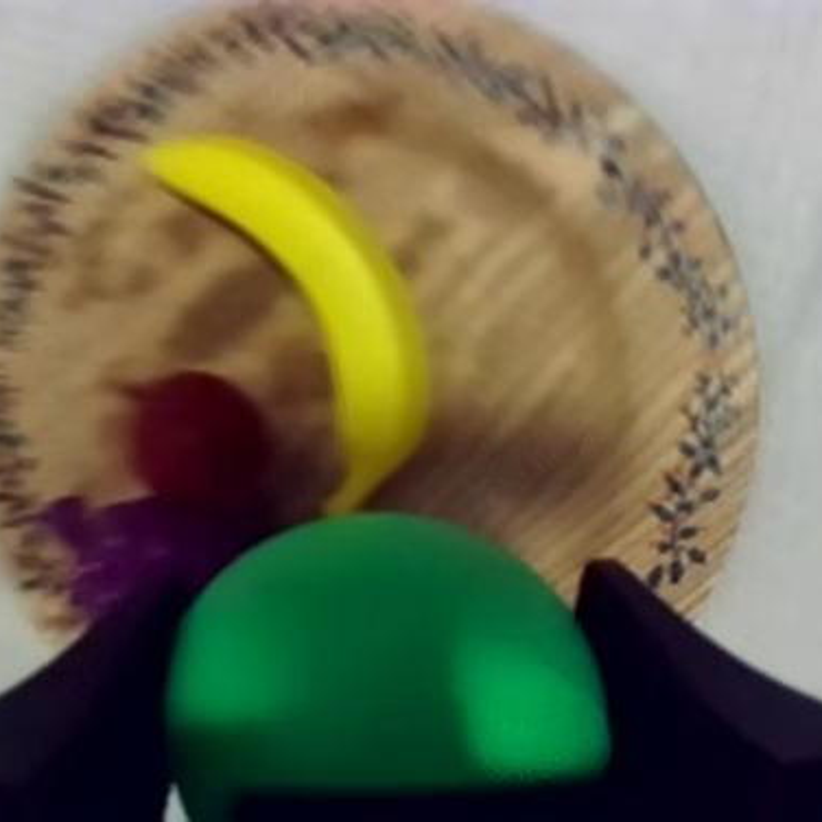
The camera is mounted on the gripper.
> To slip past the board at x=569, y=326 without contact, should the gripper travel along the left or right part of the frame?
Left
> If I push the board at x=569, y=326 from its left side, will it move away from the centre or toward the centre of the photo?
Away from the centre
